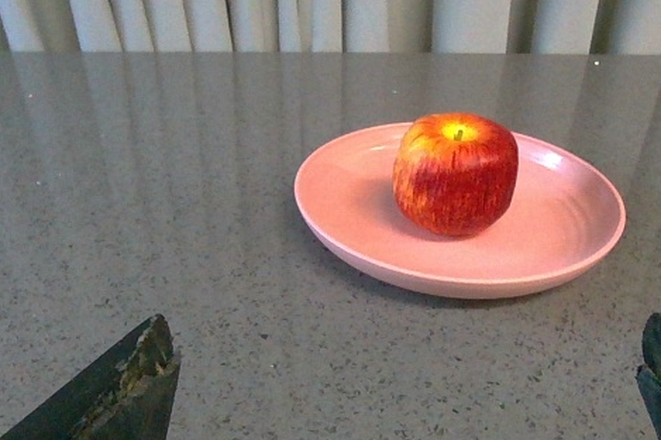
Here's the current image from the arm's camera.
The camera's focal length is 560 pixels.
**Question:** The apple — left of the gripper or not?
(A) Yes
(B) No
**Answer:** B

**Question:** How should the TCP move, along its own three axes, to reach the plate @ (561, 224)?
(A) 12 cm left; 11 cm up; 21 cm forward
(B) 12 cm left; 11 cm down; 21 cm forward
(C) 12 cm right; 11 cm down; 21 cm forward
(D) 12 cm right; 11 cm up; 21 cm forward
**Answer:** C

